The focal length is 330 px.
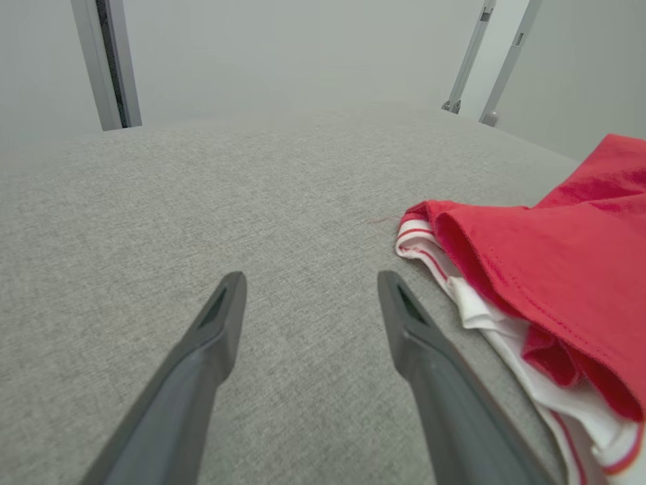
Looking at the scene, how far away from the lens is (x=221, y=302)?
0.090m

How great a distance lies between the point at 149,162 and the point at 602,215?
0.924 ft

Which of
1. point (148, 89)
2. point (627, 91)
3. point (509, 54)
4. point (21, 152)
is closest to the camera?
point (21, 152)

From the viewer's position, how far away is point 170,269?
0.148 meters

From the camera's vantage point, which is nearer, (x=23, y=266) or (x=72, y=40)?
(x=23, y=266)

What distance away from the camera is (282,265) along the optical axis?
0.162 metres

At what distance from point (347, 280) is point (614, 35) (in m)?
1.002

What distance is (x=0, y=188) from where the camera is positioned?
175 millimetres

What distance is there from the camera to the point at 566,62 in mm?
823

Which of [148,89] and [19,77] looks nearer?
[19,77]

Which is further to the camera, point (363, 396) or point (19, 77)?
point (19, 77)

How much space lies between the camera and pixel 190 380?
7.0 centimetres

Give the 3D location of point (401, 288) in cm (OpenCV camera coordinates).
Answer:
(2.1, 1.3, 9.1)

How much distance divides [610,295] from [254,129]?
0.878ft

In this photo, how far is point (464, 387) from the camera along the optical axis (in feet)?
0.210

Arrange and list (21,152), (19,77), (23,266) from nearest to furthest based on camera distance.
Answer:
(23,266), (21,152), (19,77)

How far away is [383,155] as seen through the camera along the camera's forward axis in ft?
0.967

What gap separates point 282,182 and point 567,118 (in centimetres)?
97.6

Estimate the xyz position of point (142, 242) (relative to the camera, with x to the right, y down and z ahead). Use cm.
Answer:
(-8.7, 0.0, 15.8)

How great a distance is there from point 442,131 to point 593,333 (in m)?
0.312

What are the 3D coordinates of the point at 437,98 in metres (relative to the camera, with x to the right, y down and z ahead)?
(0.371, -0.469, 1.069)

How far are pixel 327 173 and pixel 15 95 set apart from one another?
45.3 cm

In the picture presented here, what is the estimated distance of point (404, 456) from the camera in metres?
0.111
